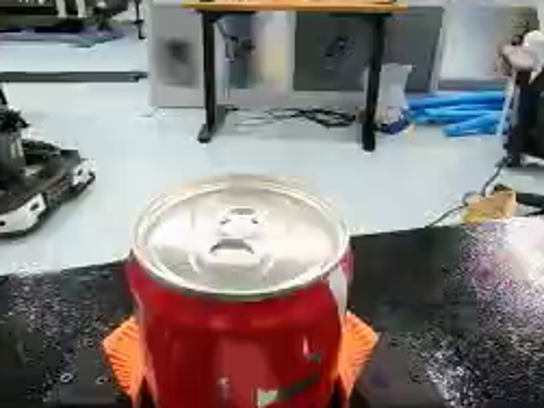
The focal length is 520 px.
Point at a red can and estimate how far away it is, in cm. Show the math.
Pixel: (239, 270)
Endpoints: (144, 344), (335, 371)
Size in pixels = √((335 - 144)² + (371 - 344)²) = 193 px
Real size ≈ 4.9 cm
Distance = focal length · real size / size in pixels = 520 · 4.9 / 193 = 13.2 cm
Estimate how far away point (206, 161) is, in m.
2.58
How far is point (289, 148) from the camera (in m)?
2.73
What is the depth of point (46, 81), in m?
3.87
